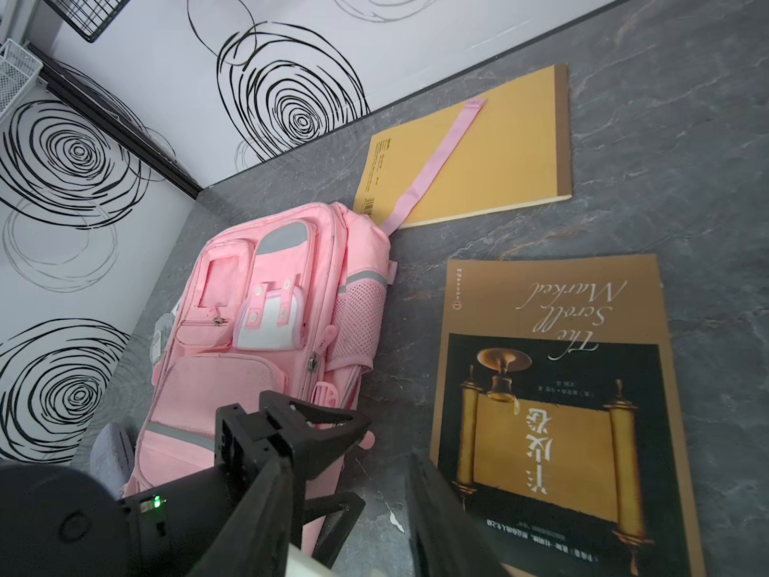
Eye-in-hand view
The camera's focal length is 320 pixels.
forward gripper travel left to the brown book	0.105 m
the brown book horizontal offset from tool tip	right: 0.148 m
